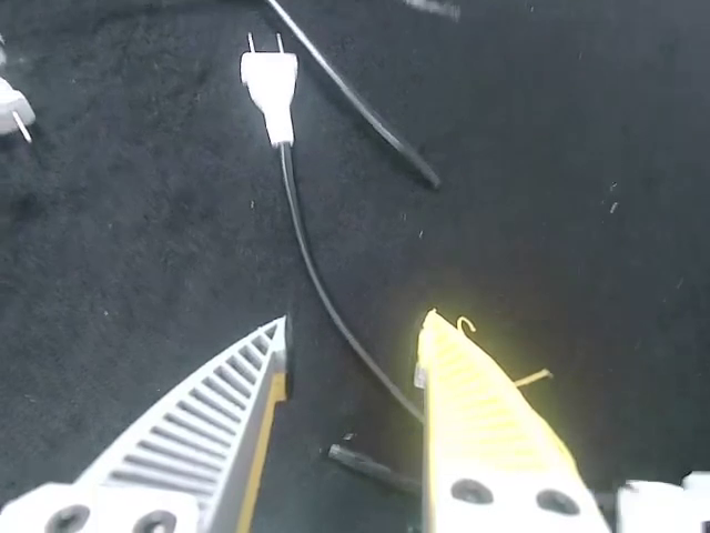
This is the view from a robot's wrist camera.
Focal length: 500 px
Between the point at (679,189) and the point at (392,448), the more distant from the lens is the point at (679,189).
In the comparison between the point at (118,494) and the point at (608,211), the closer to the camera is the point at (118,494).
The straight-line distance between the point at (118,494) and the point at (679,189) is 26.4 cm.
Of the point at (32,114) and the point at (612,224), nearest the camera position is the point at (32,114).
